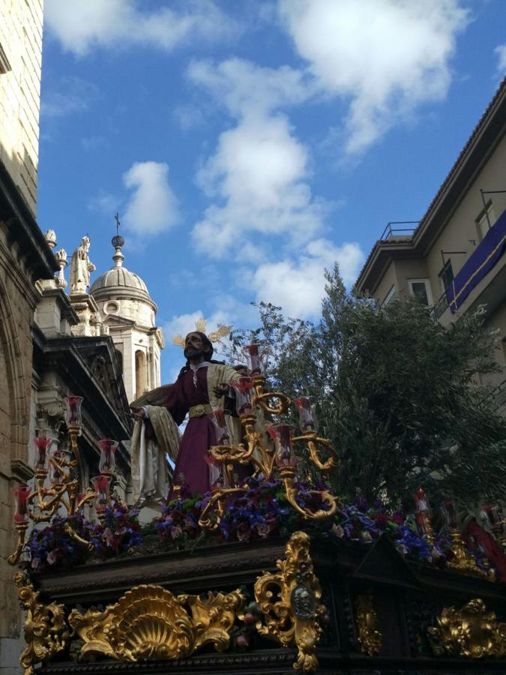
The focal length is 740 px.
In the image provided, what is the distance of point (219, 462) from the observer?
554 cm

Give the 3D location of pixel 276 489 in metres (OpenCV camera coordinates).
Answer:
(0.17, 1.05, 5.08)

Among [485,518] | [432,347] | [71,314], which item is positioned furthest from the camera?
[71,314]

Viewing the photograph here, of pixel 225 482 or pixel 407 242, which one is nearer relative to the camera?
pixel 225 482

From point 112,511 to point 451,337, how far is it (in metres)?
13.3

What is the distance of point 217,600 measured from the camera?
4801 millimetres

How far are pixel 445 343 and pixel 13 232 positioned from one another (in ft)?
32.6

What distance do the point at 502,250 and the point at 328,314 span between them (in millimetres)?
5611

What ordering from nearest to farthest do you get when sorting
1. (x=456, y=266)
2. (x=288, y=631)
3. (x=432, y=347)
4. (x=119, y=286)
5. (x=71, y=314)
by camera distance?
(x=288, y=631) → (x=432, y=347) → (x=71, y=314) → (x=456, y=266) → (x=119, y=286)

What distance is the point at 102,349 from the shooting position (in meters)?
22.2

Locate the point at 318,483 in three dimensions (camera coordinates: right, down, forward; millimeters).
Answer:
(468, 1035, 5234)

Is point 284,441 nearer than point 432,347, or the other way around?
point 284,441

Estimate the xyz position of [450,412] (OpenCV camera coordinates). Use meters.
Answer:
(4.52, 1.71, 16.91)

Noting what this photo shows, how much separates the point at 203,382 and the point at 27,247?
8.86 m

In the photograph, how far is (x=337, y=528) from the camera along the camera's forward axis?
16.5ft

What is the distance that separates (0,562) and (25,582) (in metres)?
7.49

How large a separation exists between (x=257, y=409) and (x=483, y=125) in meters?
18.9

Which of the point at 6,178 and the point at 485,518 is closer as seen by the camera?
the point at 485,518

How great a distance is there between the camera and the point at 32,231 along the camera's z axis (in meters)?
14.9

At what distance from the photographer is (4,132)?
1484 cm

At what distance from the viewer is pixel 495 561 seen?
7422 millimetres

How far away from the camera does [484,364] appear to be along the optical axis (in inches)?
727

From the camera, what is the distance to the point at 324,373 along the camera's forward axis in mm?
18000
